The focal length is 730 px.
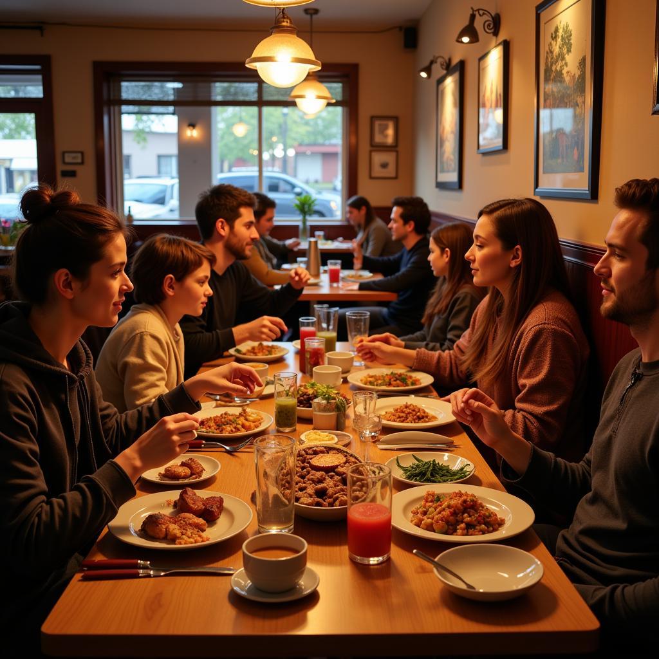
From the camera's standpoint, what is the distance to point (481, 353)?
2604 millimetres

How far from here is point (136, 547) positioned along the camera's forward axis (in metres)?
1.38

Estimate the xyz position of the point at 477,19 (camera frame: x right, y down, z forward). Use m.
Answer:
(1.00, -2.10, 4.93)

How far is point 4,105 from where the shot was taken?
325 inches

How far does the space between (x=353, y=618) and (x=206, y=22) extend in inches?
310

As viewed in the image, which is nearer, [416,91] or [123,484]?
[123,484]

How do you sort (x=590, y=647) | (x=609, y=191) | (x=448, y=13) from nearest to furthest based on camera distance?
(x=590, y=647), (x=609, y=191), (x=448, y=13)

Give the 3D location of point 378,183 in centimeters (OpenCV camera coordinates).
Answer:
(57, -170, 842)

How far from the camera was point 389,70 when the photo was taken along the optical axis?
8188 millimetres

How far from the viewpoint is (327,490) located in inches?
59.4

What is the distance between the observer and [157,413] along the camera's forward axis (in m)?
2.02

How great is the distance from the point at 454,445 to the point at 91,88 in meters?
7.47

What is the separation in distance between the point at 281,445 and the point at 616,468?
73 centimetres

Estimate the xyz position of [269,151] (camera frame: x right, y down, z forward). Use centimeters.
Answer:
(-73, -217, 885)

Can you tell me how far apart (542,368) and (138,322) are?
129 cm

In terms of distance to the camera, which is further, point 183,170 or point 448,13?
point 183,170

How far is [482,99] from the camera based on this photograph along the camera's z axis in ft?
15.6

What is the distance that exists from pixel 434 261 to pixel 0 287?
6.48 feet

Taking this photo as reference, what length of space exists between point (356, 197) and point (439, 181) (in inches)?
44.1

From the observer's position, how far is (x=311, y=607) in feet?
3.88

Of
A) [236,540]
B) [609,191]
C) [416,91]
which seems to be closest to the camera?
[236,540]

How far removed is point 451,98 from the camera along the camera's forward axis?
19.1ft

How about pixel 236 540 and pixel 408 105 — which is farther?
pixel 408 105
